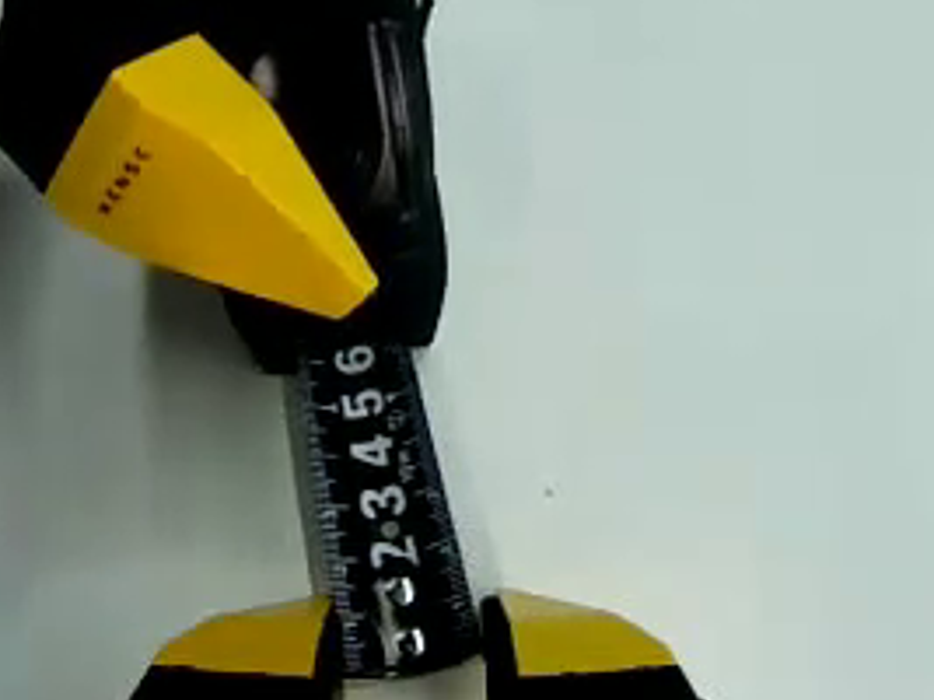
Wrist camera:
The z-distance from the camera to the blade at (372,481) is 0.124 m.
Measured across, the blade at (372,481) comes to 0.023 m.
